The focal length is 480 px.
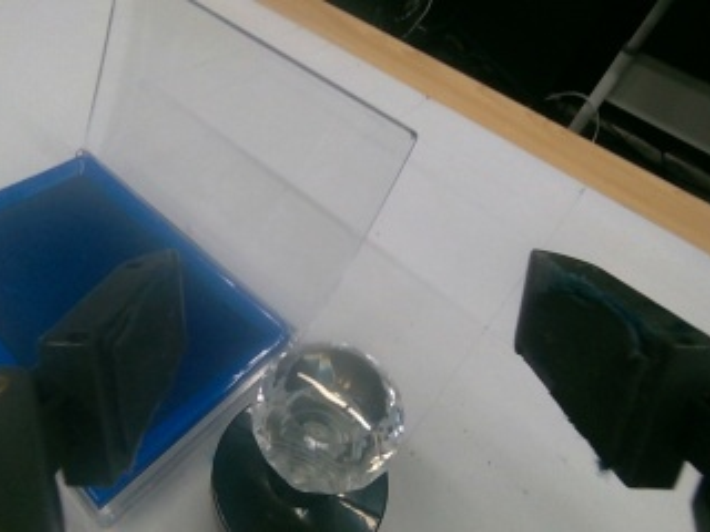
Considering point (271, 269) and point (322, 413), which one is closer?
point (322, 413)

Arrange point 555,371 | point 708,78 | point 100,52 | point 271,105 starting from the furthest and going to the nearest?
1. point 708,78
2. point 100,52
3. point 271,105
4. point 555,371

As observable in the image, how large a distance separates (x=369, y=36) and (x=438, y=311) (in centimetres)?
31.4

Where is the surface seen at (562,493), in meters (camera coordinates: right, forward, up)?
(0.075, 0.182, -0.083)

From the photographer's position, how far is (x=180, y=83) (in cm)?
18.8

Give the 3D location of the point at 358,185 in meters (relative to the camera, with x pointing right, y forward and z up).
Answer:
(0.001, 0.204, 0.034)

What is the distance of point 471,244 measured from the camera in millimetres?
259

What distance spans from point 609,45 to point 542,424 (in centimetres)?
156.8

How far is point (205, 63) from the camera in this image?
0.585 ft

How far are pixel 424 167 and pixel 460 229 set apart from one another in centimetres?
5.2

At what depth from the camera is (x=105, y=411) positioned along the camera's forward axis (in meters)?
0.064

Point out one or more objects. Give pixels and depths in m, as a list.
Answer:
- stamp (320, 426): 0.102 m

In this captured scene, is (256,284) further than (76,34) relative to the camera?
No

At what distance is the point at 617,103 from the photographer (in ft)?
4.872

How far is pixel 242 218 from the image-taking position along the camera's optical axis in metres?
0.218

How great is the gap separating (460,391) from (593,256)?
0.424 feet

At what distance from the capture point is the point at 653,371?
0.236 ft

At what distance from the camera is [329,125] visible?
0.185m
